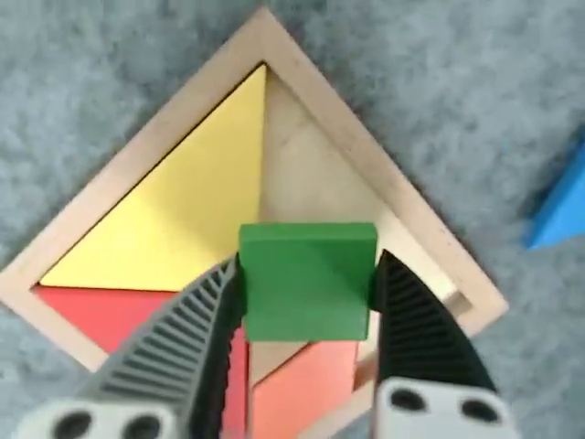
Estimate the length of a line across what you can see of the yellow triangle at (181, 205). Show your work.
True size ≈ 3.2 cm
Edges: (149, 172), (228, 254)
Size in pixels = √((228 − 149)² + (254 − 172)²) = 114 px
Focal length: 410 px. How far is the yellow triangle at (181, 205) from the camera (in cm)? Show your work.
Depth = focal length × true size / size in pixels = 410 × 3.2 / 114 = 11.5 cm
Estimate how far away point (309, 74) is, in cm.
10.7
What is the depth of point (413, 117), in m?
0.120
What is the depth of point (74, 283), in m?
0.127
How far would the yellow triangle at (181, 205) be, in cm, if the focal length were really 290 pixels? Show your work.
Depth = focal length × true size / size in pixels = 290 × 3.2 / 114 = 8.1 cm
